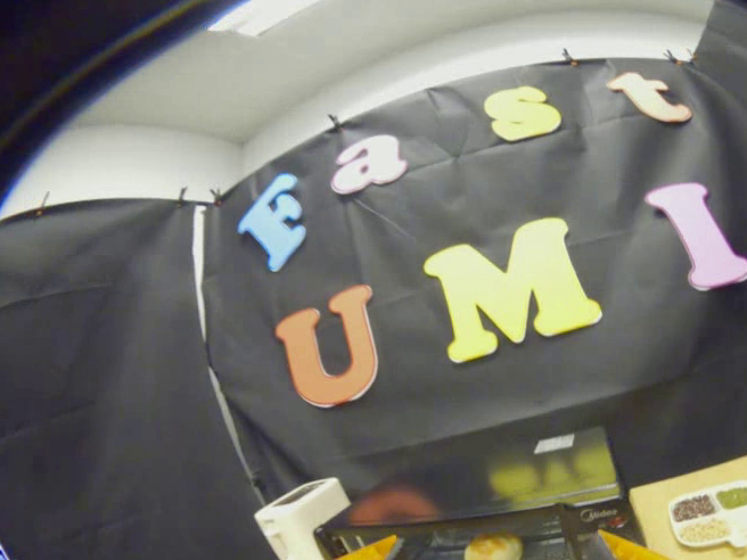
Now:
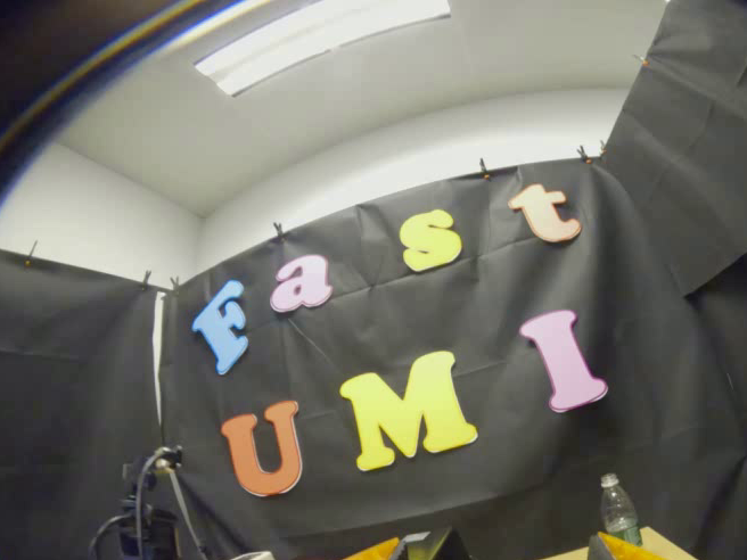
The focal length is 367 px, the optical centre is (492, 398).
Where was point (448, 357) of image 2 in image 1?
[559, 225]
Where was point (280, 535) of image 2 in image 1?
[349, 455]
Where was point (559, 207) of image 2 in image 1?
[663, 94]
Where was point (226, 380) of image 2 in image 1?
[280, 276]
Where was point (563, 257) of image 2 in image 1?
[678, 137]
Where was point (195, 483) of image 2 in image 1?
[245, 401]
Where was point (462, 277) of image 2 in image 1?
[566, 146]
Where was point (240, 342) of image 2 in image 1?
[296, 232]
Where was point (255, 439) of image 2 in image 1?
[318, 338]
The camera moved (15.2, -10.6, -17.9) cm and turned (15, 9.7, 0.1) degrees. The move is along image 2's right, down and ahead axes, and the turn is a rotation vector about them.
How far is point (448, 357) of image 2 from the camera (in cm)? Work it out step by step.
In image 1: (559, 225)
Lens distortion: too large to triangulate
Depth ≈ 106.9 cm
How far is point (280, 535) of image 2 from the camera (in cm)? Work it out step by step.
In image 1: (349, 455)
Lens distortion: too large to triangulate
Depth ≈ 94.3 cm
